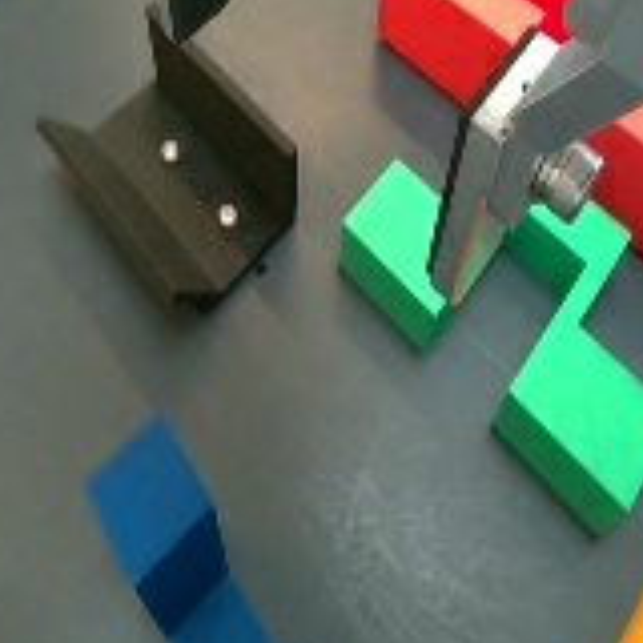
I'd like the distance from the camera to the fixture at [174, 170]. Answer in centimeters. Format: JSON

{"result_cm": 36.0}

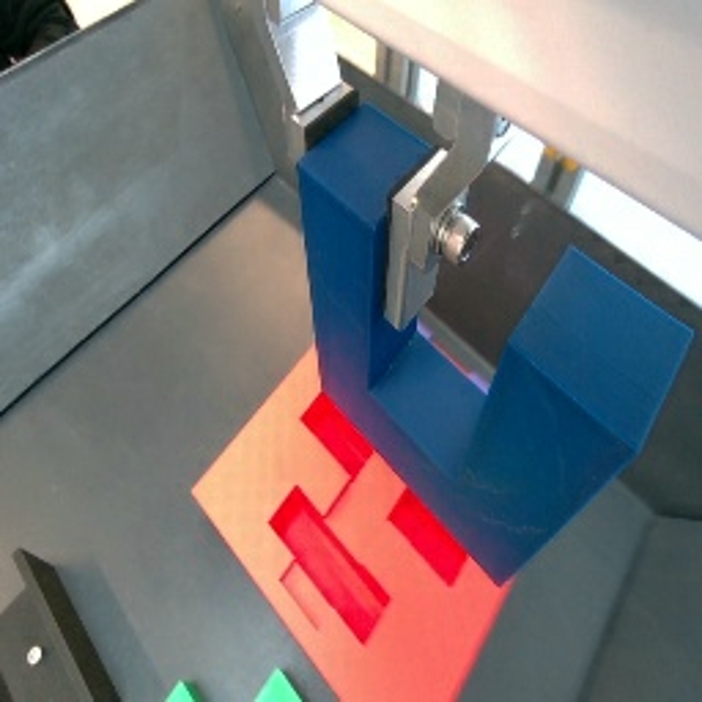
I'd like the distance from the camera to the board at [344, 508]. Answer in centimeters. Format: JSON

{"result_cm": 36.3}

